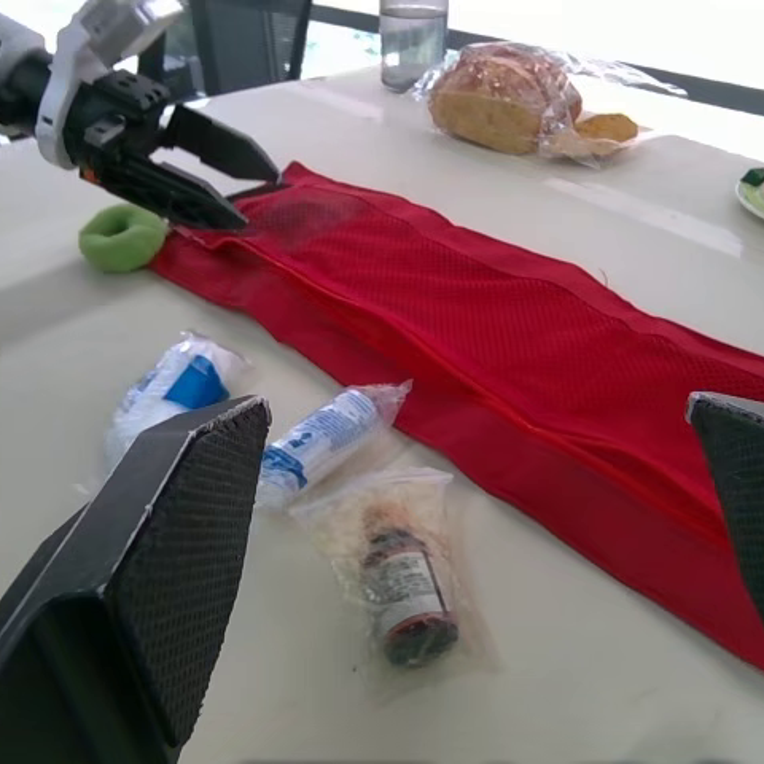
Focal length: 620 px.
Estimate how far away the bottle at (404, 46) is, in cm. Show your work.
True size ≈ 7.4 cm
Edges: (382, 46), (444, 46)
Size in the image = 444 − 382 = 62 px
Depth = focal length × true size / size in the image = 620 × 7.4 / 62 = 74.0 cm
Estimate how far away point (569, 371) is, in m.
0.330
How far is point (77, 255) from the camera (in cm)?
44.3
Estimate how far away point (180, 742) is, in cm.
6.6
